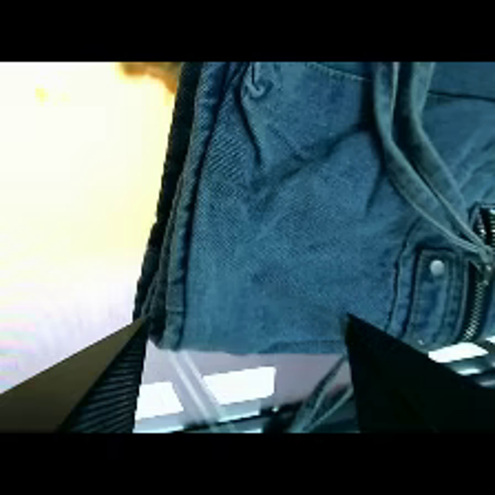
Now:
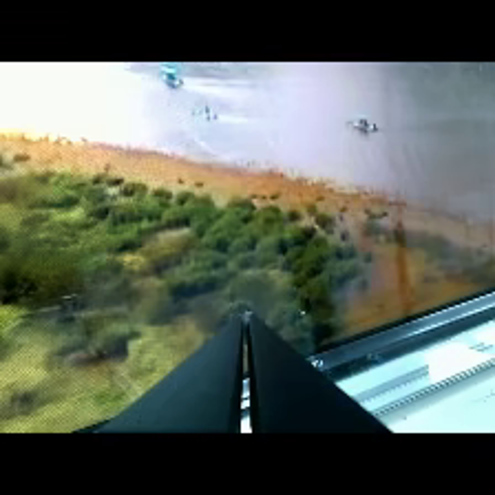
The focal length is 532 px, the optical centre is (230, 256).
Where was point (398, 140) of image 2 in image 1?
out of view
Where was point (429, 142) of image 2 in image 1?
out of view
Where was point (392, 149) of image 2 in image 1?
out of view
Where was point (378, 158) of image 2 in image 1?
out of view
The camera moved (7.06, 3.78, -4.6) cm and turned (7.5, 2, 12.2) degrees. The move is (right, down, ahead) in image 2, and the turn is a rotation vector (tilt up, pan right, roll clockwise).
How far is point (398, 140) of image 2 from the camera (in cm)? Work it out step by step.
Same point in image 1: out of view, so can't triangulate
Estimated depth: about 39.5 cm
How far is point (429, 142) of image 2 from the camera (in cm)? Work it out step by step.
Same point in image 1: out of view, so can't triangulate
Estimated depth: about 40.8 cm
